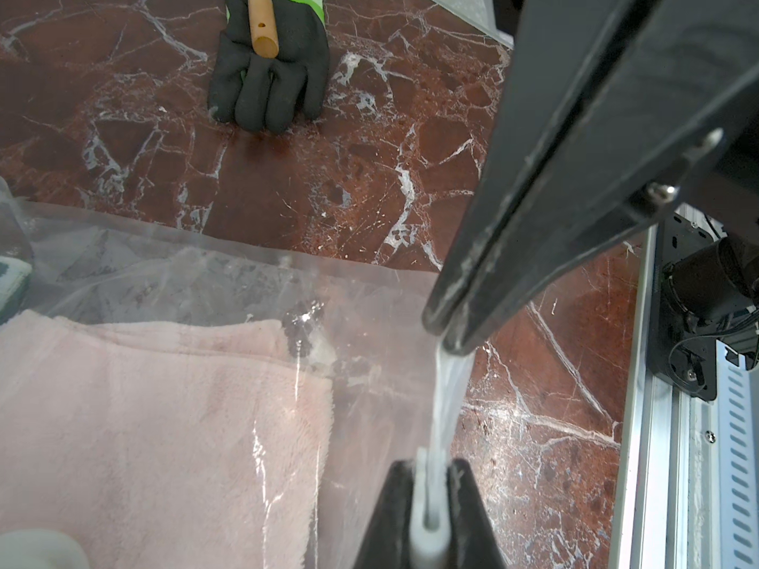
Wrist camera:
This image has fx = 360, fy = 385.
Measure the gap from the fingertips to the pink folded towel at (114, 428). Answer in a sentence.
I'd put it at 7.2 inches.
How far is the white slider clip at (428, 545) from my fingertips? Tell me briefly.
About 1.1 inches from the white slider clip at (428, 545).
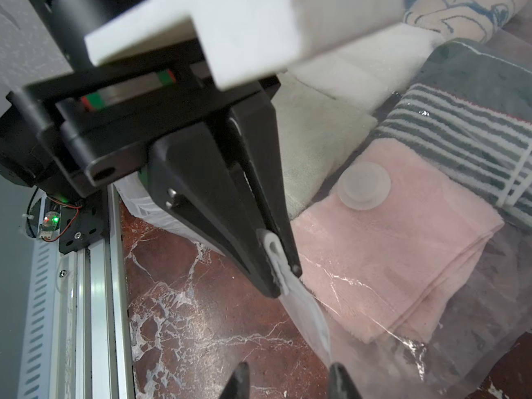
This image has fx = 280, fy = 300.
Measure the gap from the fingertips to the valve at (364, 186). Answer in a sentence.
I'd put it at 8.9 inches.
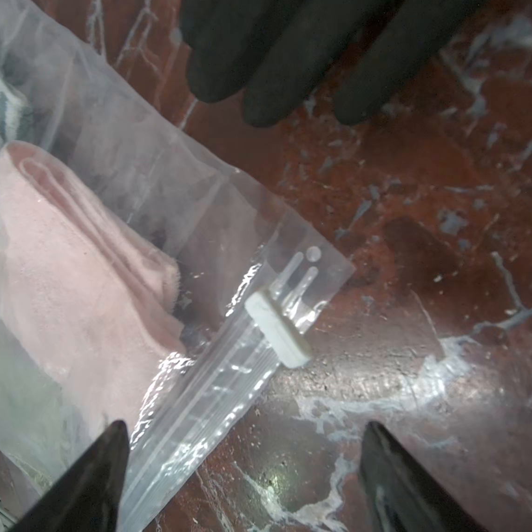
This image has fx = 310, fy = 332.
Measure the gap from the fingertips to the white slider at (277, 330). Answer in a sentence.
I'd put it at 1.5 inches.
